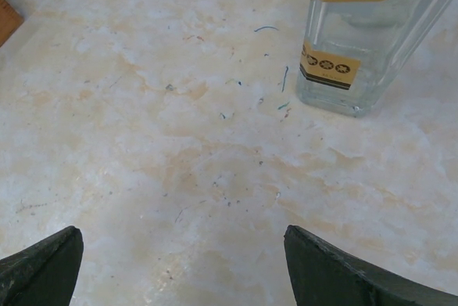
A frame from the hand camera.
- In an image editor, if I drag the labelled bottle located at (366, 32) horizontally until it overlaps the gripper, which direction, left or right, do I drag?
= left
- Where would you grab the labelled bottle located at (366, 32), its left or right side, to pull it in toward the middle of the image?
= left
